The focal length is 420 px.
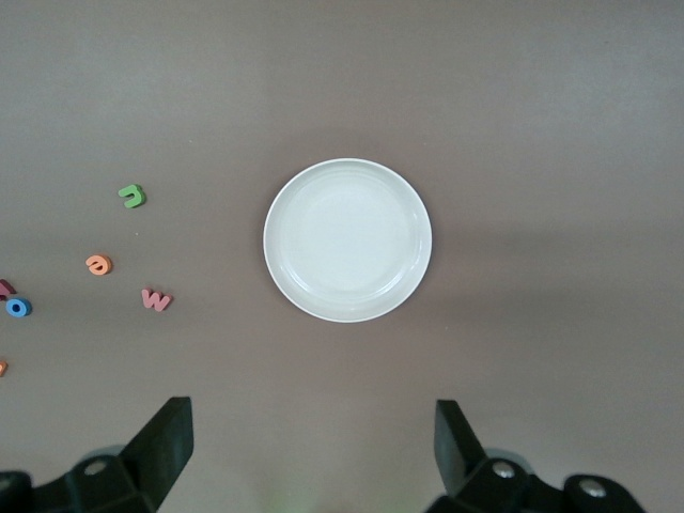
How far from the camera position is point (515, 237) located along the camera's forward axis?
509 mm

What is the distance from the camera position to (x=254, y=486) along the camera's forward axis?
0.611m

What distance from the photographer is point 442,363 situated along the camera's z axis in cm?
55.5

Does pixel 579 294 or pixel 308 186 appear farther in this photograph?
pixel 579 294

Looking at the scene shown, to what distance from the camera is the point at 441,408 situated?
0.462ft

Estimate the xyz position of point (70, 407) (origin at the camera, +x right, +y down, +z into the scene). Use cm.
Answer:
(-38.5, 21.0, 57.4)

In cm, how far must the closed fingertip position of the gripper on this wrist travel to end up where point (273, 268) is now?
34.7

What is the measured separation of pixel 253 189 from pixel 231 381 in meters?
0.263

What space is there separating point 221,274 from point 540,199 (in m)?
0.403

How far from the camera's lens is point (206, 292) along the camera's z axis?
1.737ft

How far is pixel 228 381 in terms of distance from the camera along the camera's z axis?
1.849ft

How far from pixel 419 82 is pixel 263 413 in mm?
473

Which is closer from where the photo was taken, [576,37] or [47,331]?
[576,37]

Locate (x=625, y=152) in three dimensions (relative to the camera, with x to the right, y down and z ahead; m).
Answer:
(0.331, -0.125, 0.483)

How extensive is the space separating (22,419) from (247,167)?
486mm

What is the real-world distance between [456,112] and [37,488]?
47.7cm

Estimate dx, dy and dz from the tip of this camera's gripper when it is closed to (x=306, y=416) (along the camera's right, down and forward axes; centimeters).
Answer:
(-4.3, 16.2, 41.4)

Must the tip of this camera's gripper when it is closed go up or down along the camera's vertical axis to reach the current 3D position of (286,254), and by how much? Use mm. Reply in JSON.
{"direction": "up", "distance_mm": 64}

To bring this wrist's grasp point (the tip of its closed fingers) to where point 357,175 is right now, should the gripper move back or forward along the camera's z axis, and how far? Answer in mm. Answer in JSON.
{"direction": "forward", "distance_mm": 315}

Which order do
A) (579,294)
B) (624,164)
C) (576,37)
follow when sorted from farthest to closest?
(579,294) → (624,164) → (576,37)

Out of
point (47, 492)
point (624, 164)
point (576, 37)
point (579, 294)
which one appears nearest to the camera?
point (47, 492)

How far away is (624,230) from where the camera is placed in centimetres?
50.7

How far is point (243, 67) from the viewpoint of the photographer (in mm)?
459

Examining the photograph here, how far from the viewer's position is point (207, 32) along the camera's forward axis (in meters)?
0.450

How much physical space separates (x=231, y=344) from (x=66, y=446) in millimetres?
299

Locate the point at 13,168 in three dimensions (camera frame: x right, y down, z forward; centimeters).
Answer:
(-39.4, -10.7, 48.7)
